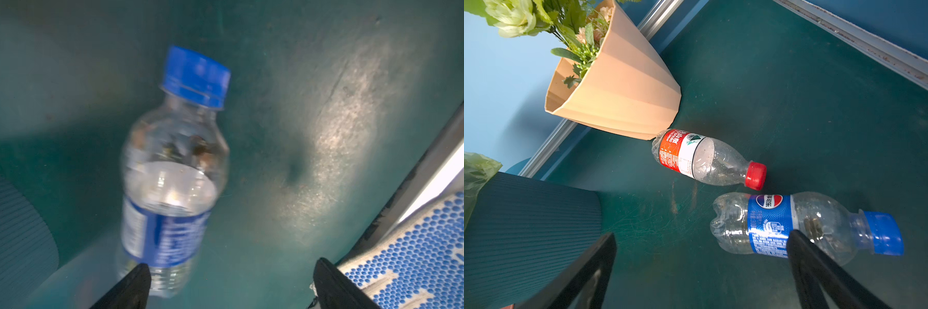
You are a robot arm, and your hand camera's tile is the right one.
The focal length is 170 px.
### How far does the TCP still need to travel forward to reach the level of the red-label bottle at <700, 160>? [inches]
around 5.4 inches

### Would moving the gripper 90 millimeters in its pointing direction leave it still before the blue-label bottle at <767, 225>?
no

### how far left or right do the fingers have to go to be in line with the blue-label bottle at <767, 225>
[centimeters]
right: 7.0 centimeters

